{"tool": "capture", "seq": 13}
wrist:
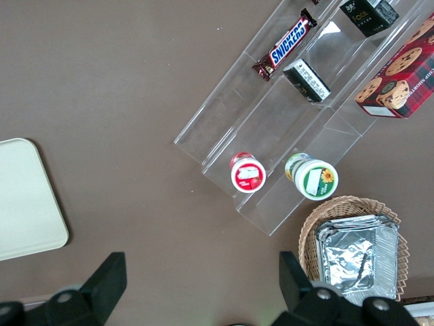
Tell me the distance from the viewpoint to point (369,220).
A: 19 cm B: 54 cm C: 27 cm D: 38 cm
B: 54 cm
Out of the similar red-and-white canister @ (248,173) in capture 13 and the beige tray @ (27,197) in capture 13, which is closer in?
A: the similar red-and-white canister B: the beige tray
A: the similar red-and-white canister
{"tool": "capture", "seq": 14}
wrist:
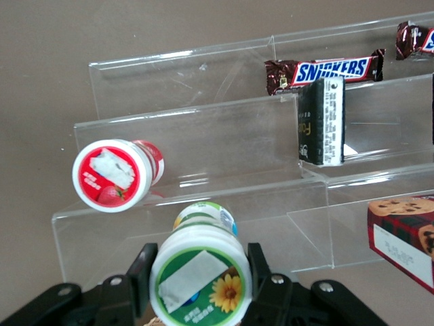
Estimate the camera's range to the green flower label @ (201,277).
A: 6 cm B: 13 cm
B: 13 cm
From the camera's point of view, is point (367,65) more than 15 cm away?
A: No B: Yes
B: Yes
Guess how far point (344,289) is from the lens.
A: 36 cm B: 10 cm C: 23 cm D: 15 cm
B: 10 cm
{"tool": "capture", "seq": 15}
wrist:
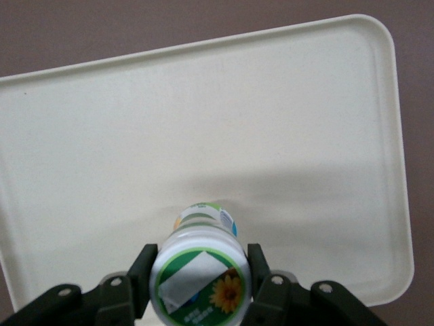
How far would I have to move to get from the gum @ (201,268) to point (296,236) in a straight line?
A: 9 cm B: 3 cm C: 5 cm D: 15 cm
D: 15 cm
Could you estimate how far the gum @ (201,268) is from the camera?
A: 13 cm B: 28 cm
A: 13 cm
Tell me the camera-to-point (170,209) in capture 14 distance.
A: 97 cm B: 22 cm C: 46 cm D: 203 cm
B: 22 cm
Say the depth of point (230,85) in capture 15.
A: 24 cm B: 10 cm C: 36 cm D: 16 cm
A: 24 cm
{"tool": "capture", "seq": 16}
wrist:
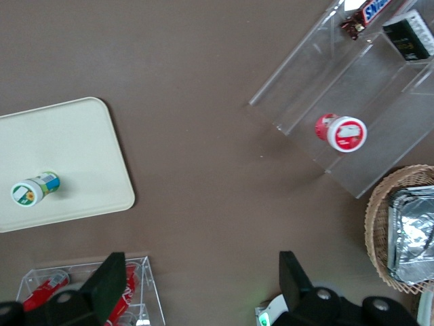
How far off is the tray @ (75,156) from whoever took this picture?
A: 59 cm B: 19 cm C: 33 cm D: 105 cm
A: 59 cm
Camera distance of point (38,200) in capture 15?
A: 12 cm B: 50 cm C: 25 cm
C: 25 cm
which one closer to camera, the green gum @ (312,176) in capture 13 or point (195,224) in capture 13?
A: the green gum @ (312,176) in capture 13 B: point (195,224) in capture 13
A: the green gum @ (312,176) in capture 13
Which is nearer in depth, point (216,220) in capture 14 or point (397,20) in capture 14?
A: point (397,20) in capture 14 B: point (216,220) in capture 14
B: point (216,220) in capture 14
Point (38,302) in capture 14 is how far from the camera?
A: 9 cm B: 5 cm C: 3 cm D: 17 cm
A: 9 cm
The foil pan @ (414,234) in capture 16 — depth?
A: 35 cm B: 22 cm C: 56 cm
C: 56 cm
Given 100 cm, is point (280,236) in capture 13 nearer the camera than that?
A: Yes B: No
A: Yes
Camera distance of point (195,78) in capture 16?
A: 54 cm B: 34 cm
A: 54 cm
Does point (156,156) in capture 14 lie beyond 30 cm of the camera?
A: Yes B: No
B: No
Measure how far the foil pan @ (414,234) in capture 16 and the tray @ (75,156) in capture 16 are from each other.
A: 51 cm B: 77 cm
B: 77 cm
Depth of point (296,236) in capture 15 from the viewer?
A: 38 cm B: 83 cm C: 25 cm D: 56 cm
C: 25 cm
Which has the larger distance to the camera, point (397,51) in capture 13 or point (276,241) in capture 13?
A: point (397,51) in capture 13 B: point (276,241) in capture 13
B: point (276,241) in capture 13
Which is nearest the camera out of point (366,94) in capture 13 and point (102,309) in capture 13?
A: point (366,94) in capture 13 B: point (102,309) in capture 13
B: point (102,309) in capture 13
